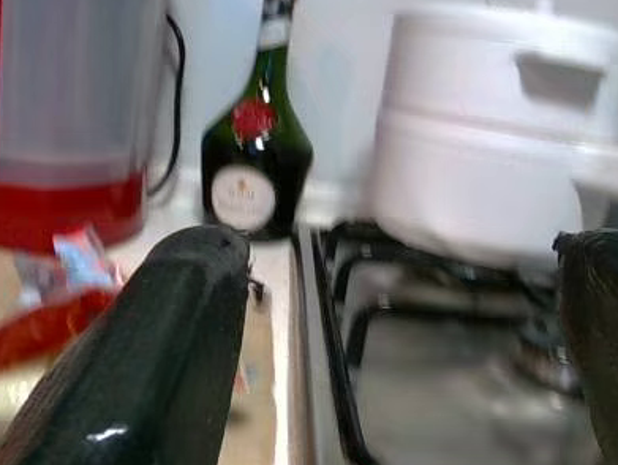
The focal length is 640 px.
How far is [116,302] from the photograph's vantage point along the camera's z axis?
7.4cm

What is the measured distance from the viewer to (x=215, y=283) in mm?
78

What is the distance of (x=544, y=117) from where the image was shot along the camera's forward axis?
413mm

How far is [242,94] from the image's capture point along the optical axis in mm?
570

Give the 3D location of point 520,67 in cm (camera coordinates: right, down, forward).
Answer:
(14.0, -10.9, 40.5)

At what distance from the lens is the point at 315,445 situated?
266 millimetres

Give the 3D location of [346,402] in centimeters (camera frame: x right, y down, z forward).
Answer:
(1.7, 7.6, 29.3)

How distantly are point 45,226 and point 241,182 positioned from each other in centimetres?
16.5

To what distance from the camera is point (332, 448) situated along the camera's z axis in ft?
0.863

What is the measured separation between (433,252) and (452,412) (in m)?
0.172

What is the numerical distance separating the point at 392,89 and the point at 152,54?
0.197 m

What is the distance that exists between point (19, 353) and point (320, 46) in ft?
1.575

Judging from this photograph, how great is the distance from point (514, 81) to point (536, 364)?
0.607 feet

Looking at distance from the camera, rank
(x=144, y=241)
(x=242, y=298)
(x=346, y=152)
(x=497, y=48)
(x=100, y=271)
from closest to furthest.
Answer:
(x=242, y=298), (x=100, y=271), (x=497, y=48), (x=144, y=241), (x=346, y=152)

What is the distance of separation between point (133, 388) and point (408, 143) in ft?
1.364

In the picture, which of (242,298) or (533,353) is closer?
(242,298)

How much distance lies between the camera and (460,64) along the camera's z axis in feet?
1.387

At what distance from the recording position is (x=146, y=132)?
1.769 ft

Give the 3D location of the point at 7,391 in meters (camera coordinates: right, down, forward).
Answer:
(-0.106, 0.055, 0.237)

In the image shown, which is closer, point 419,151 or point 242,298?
point 242,298

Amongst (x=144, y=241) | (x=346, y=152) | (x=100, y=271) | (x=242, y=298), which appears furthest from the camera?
(x=346, y=152)

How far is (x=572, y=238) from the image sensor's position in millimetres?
96

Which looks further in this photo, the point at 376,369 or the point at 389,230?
the point at 389,230
